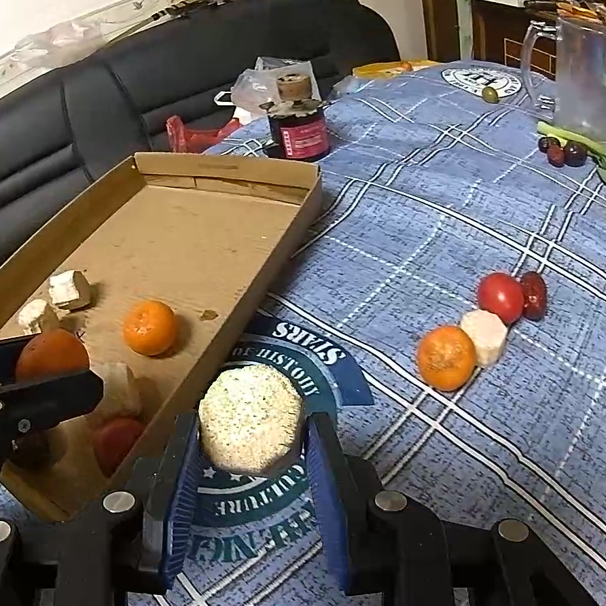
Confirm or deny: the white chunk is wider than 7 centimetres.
No
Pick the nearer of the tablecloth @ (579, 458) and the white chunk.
The white chunk
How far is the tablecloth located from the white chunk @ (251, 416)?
Roughly 17.8 centimetres
